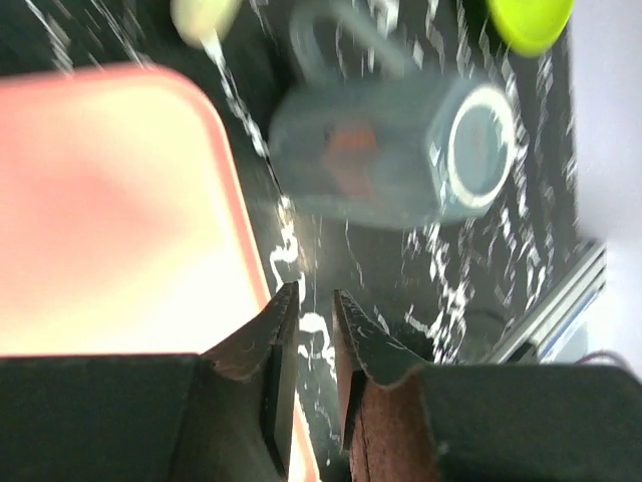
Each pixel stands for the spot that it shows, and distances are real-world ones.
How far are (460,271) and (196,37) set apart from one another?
0.960 feet

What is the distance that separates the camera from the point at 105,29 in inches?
6.76

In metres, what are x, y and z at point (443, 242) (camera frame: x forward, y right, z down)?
(0.341, 0.106, -0.002)

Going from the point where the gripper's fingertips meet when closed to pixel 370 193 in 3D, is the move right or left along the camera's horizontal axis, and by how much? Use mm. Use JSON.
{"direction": "right", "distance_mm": 24}

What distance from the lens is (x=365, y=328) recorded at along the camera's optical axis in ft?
0.324

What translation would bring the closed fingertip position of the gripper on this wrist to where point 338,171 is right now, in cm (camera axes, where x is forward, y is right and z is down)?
(3.6, 1.0, -5.4)

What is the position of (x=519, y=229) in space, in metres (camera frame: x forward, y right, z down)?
(0.412, 0.208, -0.016)

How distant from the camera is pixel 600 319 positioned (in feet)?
1.988

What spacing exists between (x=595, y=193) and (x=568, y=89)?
175 mm

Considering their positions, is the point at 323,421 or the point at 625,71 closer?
the point at 323,421

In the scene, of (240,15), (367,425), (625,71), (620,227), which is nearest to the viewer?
(367,425)

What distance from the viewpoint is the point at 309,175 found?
205 mm

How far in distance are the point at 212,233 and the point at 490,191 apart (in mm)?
142

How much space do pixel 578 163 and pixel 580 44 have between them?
14.7 cm

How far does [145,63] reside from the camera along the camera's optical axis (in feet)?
0.601

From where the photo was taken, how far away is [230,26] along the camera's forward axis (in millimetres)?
203

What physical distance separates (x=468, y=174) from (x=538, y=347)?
40.9cm

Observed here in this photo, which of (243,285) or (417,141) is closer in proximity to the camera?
(417,141)

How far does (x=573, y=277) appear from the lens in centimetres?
52.2

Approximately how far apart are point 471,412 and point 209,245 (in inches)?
7.76

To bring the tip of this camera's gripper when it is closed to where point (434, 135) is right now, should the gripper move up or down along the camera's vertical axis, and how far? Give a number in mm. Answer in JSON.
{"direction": "up", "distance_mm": 61}

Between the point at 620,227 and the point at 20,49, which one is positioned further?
the point at 620,227

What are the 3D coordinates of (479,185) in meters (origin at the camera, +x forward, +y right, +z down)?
(0.166, 0.067, -0.025)

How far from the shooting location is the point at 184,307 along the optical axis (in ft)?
0.698

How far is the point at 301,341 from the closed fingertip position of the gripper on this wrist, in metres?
0.128

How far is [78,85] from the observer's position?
6.40 inches

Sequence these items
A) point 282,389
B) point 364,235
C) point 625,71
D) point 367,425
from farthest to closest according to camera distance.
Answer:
1. point 625,71
2. point 364,235
3. point 282,389
4. point 367,425
